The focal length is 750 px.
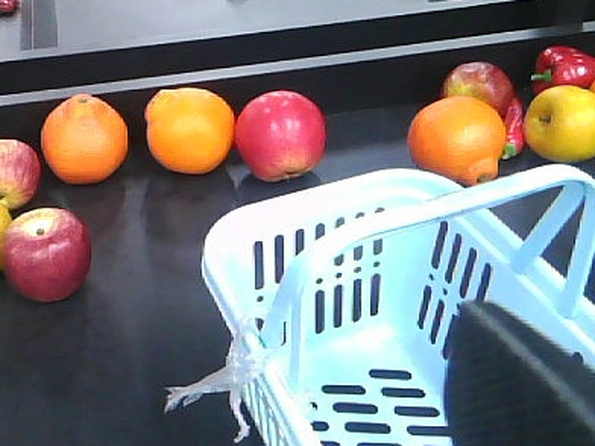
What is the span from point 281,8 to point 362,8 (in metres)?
0.121

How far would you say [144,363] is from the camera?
604mm

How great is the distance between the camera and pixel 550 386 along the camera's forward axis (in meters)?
0.096

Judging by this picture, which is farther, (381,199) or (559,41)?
(559,41)

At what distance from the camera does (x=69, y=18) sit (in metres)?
1.103

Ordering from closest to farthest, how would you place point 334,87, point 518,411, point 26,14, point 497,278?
point 518,411, point 497,278, point 334,87, point 26,14

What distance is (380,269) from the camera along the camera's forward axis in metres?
0.599

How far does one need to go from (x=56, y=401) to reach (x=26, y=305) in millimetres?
111

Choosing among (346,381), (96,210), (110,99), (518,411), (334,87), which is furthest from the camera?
(334,87)

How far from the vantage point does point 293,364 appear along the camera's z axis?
40.3cm

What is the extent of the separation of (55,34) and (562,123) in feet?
2.281

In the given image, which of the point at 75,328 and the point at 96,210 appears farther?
the point at 96,210

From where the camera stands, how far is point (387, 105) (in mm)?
920

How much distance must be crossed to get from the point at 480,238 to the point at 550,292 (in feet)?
0.203

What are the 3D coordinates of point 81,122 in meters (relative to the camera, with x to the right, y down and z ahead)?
(-0.217, -0.101, 0.737)

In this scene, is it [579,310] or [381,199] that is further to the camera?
[381,199]

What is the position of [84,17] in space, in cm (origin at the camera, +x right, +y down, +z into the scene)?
(-32.5, -31.5, 110.8)

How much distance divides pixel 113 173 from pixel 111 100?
8.1 cm

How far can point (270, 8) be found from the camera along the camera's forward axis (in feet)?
3.725

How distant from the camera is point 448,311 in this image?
1.899 feet

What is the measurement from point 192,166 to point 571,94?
0.391 meters

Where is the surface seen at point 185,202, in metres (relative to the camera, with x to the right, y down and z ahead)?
(-0.114, -0.021, 0.768)

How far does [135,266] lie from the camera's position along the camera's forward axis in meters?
0.691
